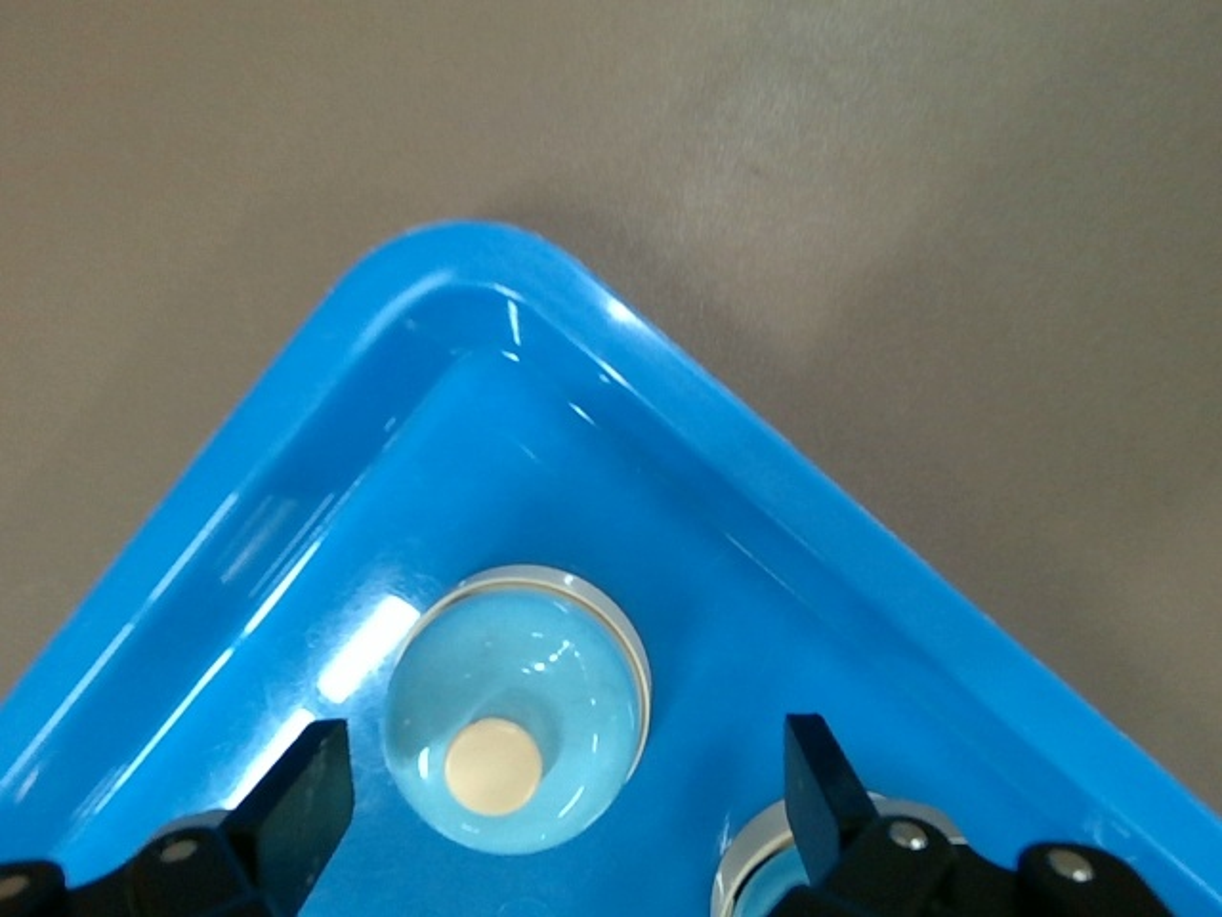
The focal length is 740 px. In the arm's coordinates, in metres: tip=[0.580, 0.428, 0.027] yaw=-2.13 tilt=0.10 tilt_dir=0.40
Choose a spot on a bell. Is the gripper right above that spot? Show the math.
Bell: pixel (520, 717)
Spot straight below the gripper: (566, 730)
Error right in the image: about -0.009 m
Error up in the image: about 0.006 m
Image right, in the arm's axes = (cos(yaw), sin(yaw)) = (cos(-2.13), sin(-2.13)) = (-0.531, -0.848)
Image up, in the arm's axes = (-sin(yaw), cos(yaw)) = (0.848, -0.531)
Move = error right * image right + error up * image up = -0.009 * (-0.531, -0.848) + 0.006 * (0.848, -0.531) = (0.010, 0.004) m
Target = tip + move = (0.580, 0.428) + (0.010, 0.004) = (0.590, 0.432) m
Length of the move = sqrt(0.010^2 + 0.004^2) = 0.011 m
Lined up (within 0.02 m)? 0.011 < 0.02, so yes
